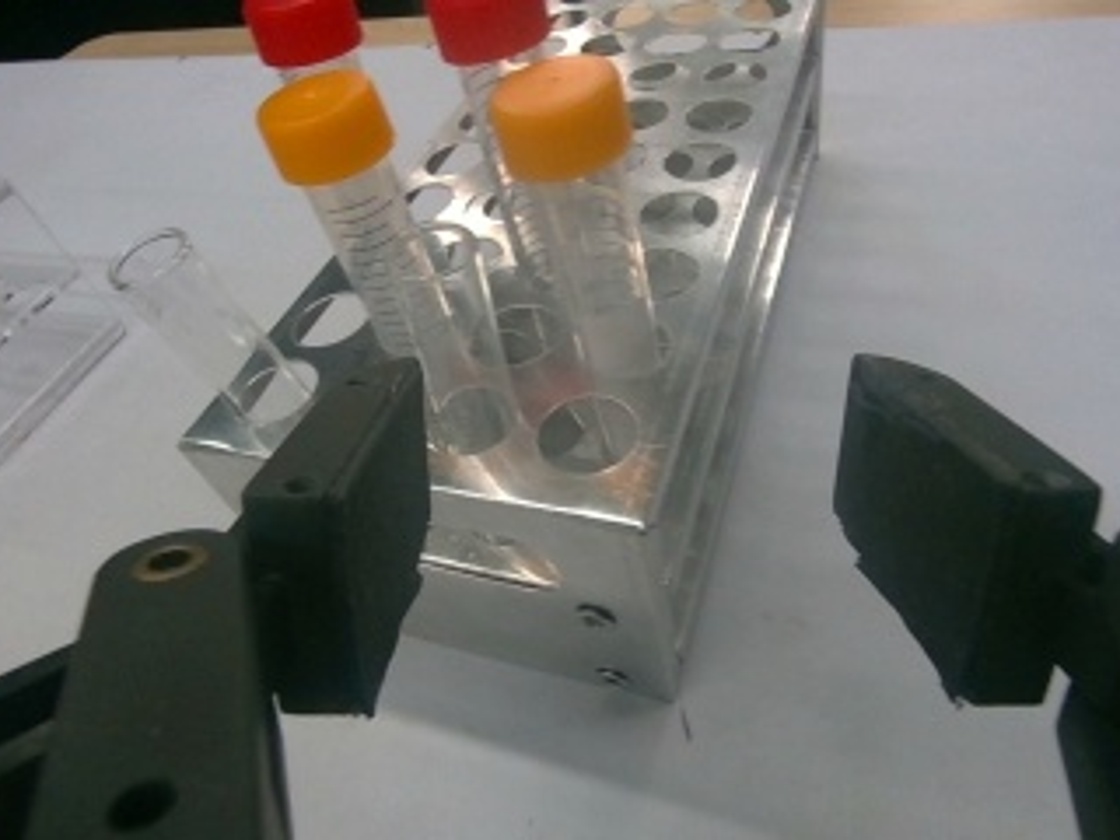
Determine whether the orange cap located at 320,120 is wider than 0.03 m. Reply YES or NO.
NO.
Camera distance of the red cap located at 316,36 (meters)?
Approximately 0.147 m.
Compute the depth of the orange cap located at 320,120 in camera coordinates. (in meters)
Approximately 0.122 m.
